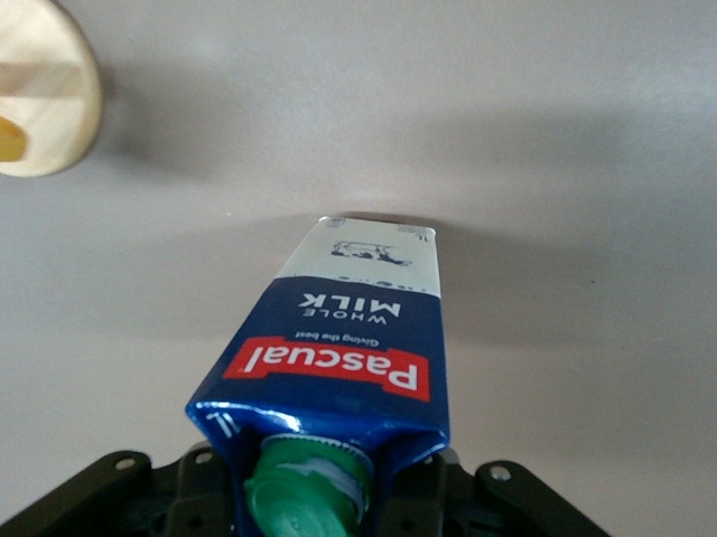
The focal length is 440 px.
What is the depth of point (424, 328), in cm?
13.9
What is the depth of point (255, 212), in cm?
31.7
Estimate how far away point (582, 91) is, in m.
0.270
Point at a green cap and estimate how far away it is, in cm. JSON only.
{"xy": [307, 489], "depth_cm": 9.8}
